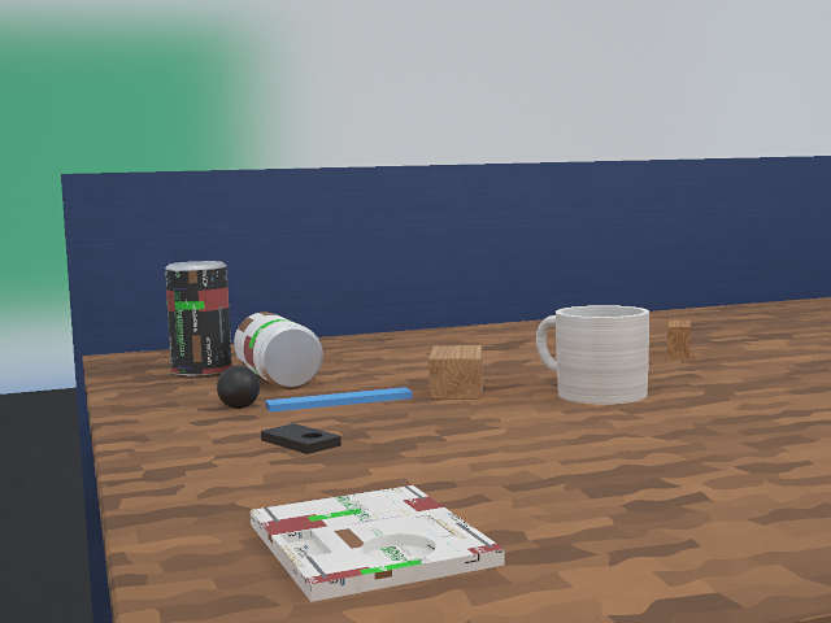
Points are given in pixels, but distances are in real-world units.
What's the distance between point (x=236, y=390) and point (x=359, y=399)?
113 millimeters
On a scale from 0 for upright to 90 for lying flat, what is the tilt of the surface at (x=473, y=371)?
0 degrees
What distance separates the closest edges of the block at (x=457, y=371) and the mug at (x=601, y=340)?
54 millimeters
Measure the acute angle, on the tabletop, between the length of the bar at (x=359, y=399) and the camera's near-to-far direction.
72 degrees
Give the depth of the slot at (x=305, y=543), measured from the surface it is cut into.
6 millimeters
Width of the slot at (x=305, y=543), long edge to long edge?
18 millimeters
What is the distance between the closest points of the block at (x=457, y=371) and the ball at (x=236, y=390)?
158 millimeters
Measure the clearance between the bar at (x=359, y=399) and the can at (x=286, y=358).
63 millimeters
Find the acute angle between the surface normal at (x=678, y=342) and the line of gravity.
90 degrees
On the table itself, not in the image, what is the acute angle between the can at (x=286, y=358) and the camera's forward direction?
22 degrees
